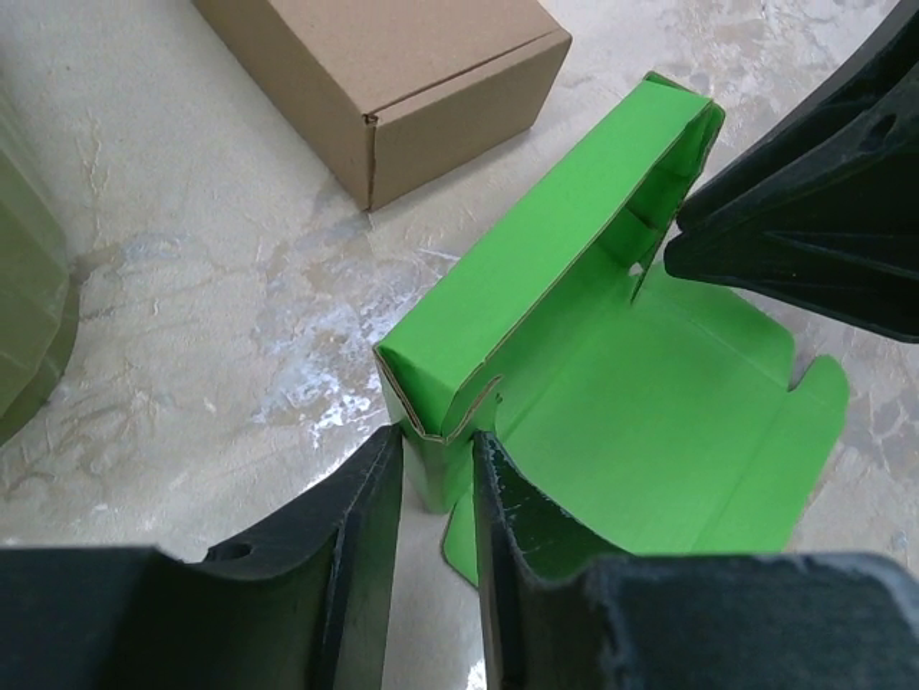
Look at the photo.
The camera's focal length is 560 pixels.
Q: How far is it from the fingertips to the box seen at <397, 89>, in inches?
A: 4.6 inches
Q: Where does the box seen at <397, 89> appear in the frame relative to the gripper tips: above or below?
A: above
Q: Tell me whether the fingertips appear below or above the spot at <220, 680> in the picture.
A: above
